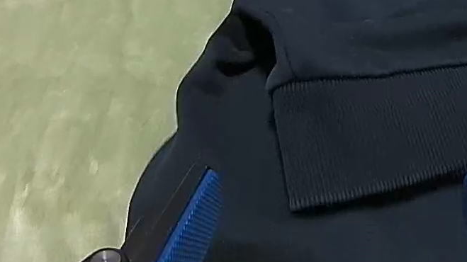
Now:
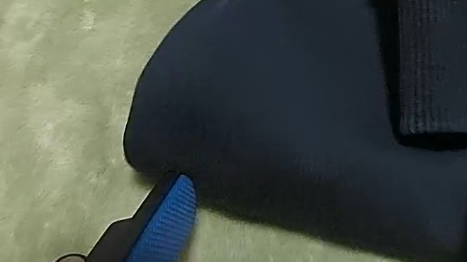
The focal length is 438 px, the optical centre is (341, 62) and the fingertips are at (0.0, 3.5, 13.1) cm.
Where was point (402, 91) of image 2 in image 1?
[285, 185]
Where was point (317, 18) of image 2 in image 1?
[232, 146]
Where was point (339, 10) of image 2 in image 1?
[245, 138]
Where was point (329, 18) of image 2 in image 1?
[240, 144]
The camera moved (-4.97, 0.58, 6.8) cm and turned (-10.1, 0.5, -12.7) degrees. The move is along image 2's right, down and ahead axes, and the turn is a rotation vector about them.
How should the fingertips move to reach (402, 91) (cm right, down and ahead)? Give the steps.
In image 1: (285, 185)
Lens distortion: small
Without the rotation = (285, 185) rotated by (10.1, -0.5, 12.7) degrees = (266, 90)
Disparity in x = 266 - 402 = -136 px
Pixels from centre = 266 - 341 = -75 px
Depth = (focal length * move right - pixels from centre * move ahead) / disparity = (438 * (-4.97) - (-75) * 6.8) / (-136) = (-2176.86 - (-510)) / (-136) = -1666.86 / (-136) = 12.3 cm
Right of the camera = (x - centre x) * depth / focal length = (402 - 341) * 12.3 / 438 = 1.7 cm
Down from the camera = (y - centre y) * depth / focal length = (91 - 62) * 12.3 / 438 = 0.8 cm
Offset = (right, down, depth) - fingertips = (1.7, 0.8, 12.3) - (0.0, 3.5, 13.1) = (1.7, -2.7, -0.8) cm
Would closing now pinch that exact spot? no
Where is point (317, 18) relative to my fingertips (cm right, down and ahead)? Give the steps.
In image 1: (232, 146)
Lens distortion: small
Without the rotation = (232, 146) rotated by (10.1, -0.5, 12.7) degrees = (222, 43)
Disparity in x = 222 - 317 = -95 px
Pixels from centre = 222 - 341 = -119 px
Depth = (focal length * move right - pixels from centre * move ahead) / disparity = (438 * (-4.97) - (-119) * 6.8) / (-95) = (-2176.86 - (-809.2)) / (-95) = -1367.66 / (-95) = 14.4 cm
Right of the camera = (x - centre x) * depth / focal length = (317 - 341) * 14.4 / 438 = -0.8 cm
Down from the camera = (y - centre y) * depth / focal length = (18 - 62) * 14.4 / 438 = -1.4 cm
Offset = (right, down, depth) - fingertips = (-0.8, -1.4, 14.4) - (0.0, 3.5, 13.1) = (-0.8, -4.9, 1.3) cm
Would closing now pinch that exact spot? no
